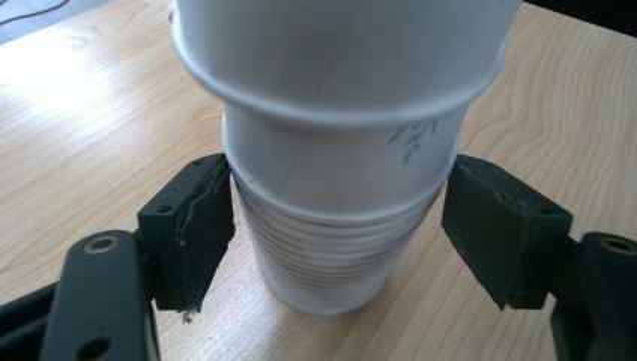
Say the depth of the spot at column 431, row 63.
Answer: 48 mm
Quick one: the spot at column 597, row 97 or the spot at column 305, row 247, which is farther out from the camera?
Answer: the spot at column 597, row 97
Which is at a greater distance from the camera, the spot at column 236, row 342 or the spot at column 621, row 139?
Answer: the spot at column 621, row 139
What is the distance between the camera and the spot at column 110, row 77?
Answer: 258 mm
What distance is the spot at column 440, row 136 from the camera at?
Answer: 66 mm
